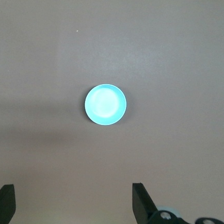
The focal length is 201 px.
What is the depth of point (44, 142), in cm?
63.9
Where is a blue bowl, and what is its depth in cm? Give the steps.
Pixel: (105, 104)
Opposite edges: (84, 104), (126, 104)
Size in the image = 126 − 84 = 42 px
Real size ≈ 12.4 cm
Distance from the camera = focal length × real size ÷ size in the image = 201 × 12.4 ÷ 42 = 59.3 cm
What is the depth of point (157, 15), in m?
0.571
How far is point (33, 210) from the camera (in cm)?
68.4
